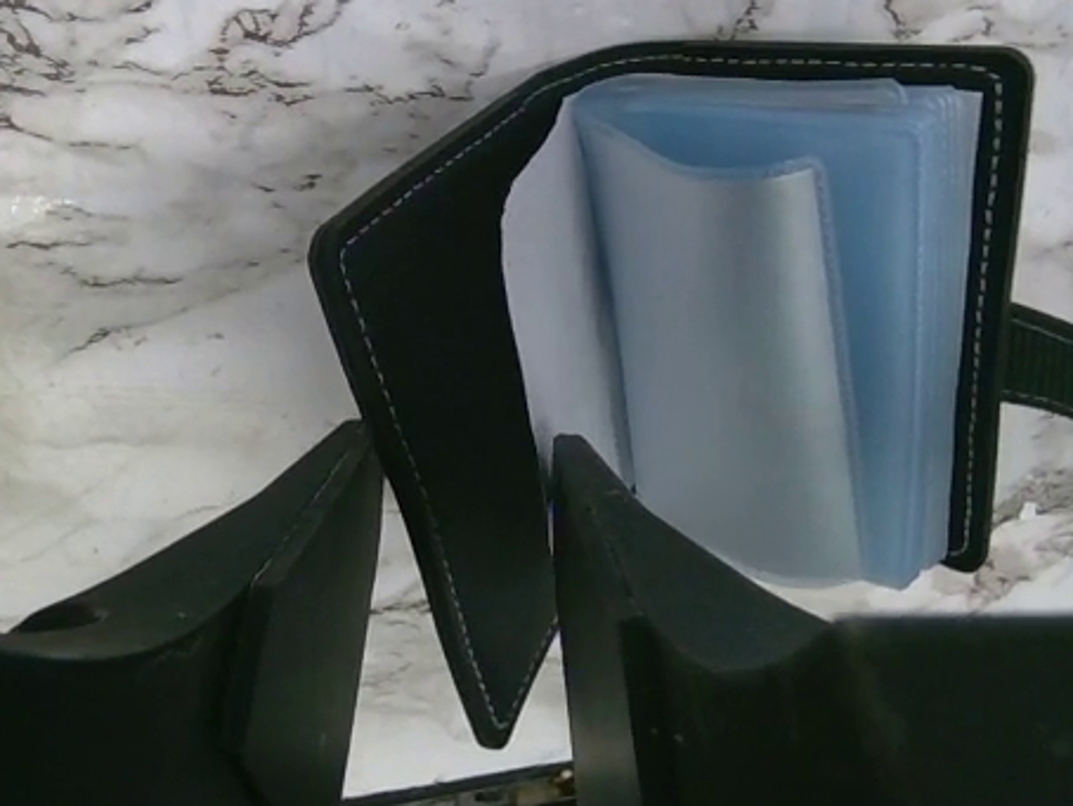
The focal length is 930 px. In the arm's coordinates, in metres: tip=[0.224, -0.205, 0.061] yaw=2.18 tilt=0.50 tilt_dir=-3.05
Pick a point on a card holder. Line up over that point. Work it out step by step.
Card holder: pixel (426, 291)
Where the gripper would land: (458, 456)
Offset right in the picture ~ -0.004 m
Offset up in the picture ~ 0.029 m
Picture right, in the arm's axes = (cos(yaw), sin(yaw)) = (cos(2.18), sin(2.18)) = (-0.572, 0.820)
Picture up, in the arm's axes = (-sin(yaw), cos(yaw)) = (-0.820, -0.572)
Move = offset right * picture right + offset up * picture up = -0.004 * (-0.572, 0.820) + 0.029 * (-0.820, -0.572) = (-0.021, -0.020) m
New position = tip + move = (0.224, -0.205) + (-0.021, -0.020) = (0.203, -0.225) m
Length of the move = sqrt((-0.021)**2 + (-0.020)**2) = 0.029 m
Lined up to begin with (within 0.02 m)? 0.029 >= 0.02, so no
